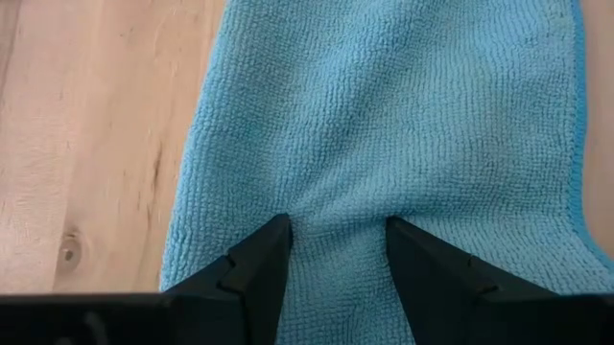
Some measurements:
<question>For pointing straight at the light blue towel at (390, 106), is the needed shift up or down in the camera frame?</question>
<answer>Up.</answer>
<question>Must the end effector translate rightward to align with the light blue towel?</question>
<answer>Yep.</answer>
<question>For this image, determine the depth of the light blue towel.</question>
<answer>0.114 m.</answer>
